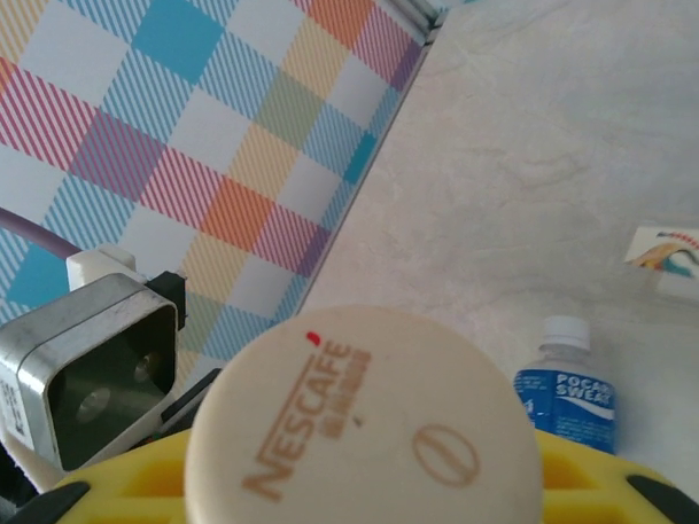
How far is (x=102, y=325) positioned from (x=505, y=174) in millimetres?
421

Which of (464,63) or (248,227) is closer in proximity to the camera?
(464,63)

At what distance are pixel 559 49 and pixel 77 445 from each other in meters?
0.529

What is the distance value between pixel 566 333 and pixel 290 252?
19.22 inches

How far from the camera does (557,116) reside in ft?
1.437

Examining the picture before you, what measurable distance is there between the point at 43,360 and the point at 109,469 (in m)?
0.058

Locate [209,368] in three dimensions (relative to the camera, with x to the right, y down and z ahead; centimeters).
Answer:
(-21.8, 16.6, 70.0)

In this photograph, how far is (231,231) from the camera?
664 millimetres

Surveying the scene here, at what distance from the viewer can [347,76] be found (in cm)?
70.1

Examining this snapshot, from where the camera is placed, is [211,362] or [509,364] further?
[211,362]

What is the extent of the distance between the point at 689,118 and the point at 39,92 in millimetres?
642

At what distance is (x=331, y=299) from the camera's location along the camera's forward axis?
1.994 feet

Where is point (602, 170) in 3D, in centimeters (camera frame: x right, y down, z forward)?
(21.4, -7.8, 38.1)

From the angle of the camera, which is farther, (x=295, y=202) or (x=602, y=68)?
(x=295, y=202)

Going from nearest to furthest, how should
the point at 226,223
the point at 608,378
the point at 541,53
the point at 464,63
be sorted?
the point at 608,378 < the point at 541,53 < the point at 464,63 < the point at 226,223

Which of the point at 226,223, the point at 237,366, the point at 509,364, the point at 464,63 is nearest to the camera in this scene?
the point at 237,366

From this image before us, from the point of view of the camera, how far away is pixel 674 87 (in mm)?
360

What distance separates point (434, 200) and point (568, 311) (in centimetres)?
21.8

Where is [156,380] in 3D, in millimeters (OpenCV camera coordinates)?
(-64, 39, 149)

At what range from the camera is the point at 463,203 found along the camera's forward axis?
49.0cm

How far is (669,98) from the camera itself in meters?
0.360

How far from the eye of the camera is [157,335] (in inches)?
5.42

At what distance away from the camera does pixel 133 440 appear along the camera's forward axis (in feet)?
0.506
